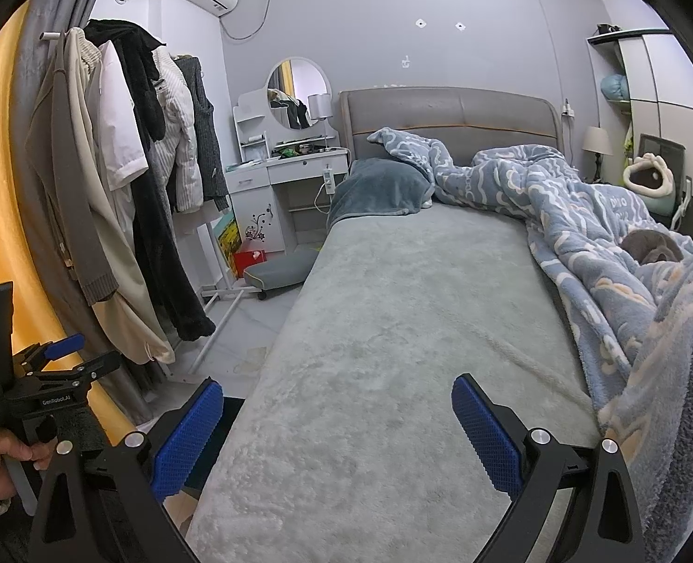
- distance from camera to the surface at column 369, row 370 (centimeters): 35.9
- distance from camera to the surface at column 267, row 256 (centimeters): 187.5
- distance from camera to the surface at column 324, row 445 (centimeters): 26.3
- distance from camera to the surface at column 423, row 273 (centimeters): 57.6
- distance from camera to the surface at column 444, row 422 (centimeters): 26.8
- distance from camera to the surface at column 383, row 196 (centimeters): 106.6
